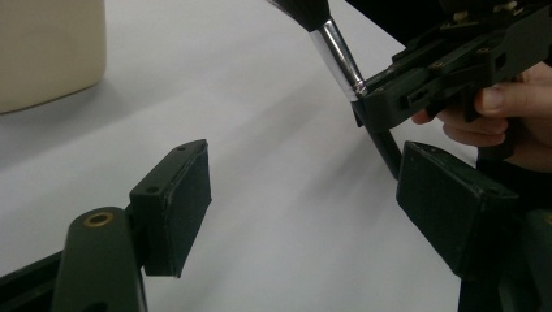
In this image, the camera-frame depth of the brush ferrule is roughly 138 mm.
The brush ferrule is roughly 12 mm across.
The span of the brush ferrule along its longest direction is 44 mm.
